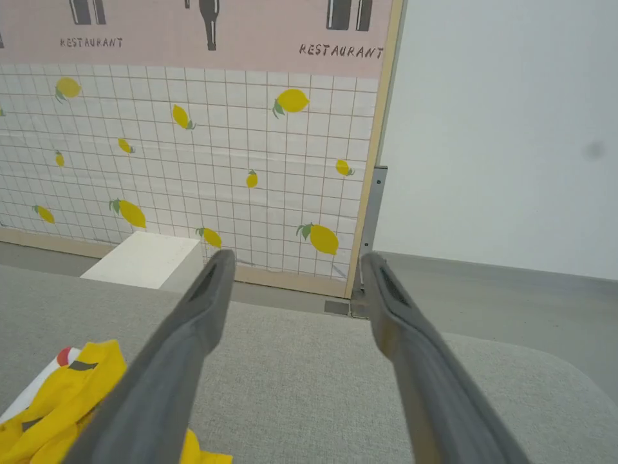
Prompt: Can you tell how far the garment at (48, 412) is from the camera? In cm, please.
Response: Roughly 19.0 cm.

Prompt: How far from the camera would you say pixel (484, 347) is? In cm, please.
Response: Roughly 40.8 cm.

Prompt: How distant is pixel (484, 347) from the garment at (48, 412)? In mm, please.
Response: Roughly 448 mm.

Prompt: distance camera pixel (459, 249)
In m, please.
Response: Roughly 1.043 m.

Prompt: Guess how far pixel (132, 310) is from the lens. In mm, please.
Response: Roughly 389 mm.

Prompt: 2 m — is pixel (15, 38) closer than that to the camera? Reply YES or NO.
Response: YES.

